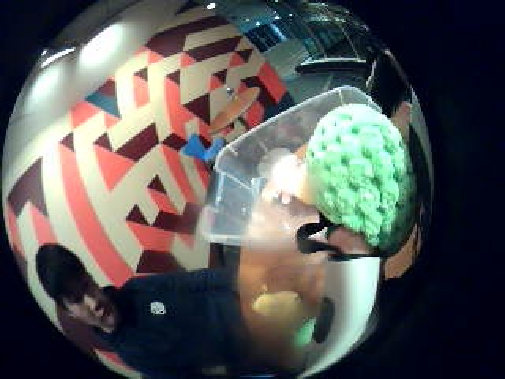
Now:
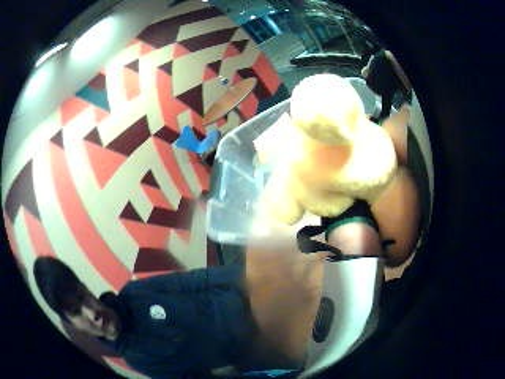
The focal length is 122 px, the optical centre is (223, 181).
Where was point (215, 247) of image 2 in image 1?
[217, 250]
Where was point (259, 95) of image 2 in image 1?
[264, 104]
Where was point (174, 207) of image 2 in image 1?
[179, 212]
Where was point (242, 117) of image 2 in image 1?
[247, 126]
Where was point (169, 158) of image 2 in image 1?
[176, 165]
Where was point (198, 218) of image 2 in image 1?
[202, 224]
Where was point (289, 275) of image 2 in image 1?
[278, 278]
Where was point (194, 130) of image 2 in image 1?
[201, 138]
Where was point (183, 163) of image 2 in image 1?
[190, 170]
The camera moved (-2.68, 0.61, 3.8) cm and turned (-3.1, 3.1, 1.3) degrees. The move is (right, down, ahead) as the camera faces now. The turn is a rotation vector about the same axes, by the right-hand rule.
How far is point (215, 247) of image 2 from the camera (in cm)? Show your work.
In image 1: (217, 250)
Lens distortion: too large to triangulate
Estimated depth ~ 161.3 cm
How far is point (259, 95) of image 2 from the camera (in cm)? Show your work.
In image 1: (264, 104)
Lens distortion: too large to triangulate
Estimated depth ~ 218.0 cm
